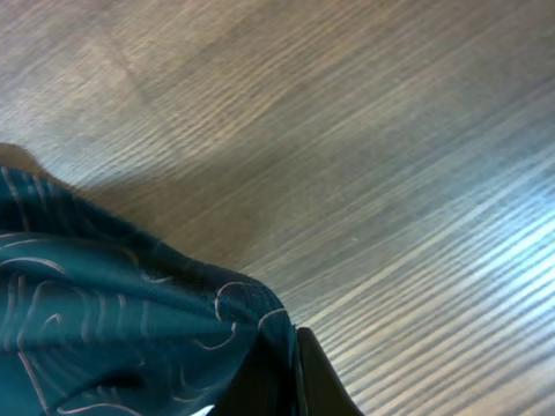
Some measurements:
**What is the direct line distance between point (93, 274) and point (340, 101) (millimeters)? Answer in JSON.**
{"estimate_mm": 180}

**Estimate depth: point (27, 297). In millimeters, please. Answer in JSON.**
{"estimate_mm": 228}

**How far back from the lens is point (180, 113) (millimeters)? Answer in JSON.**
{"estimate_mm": 228}

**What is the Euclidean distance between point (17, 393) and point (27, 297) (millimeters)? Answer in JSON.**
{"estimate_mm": 66}

